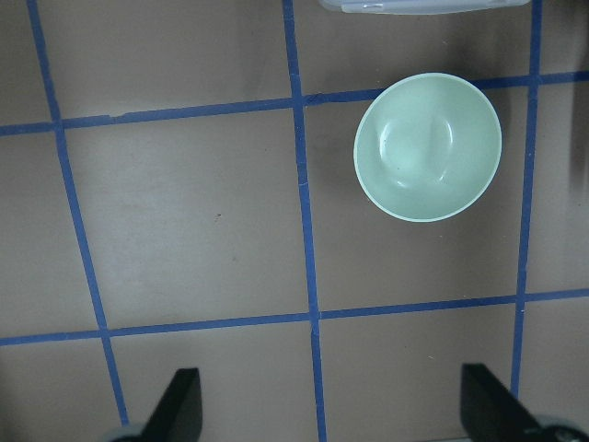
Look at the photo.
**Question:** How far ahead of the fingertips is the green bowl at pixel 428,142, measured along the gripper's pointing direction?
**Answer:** 29.0 cm

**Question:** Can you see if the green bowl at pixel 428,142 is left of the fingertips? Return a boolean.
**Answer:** false

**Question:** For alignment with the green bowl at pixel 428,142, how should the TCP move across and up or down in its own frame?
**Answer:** 12.2 cm to the right and 10.7 cm up

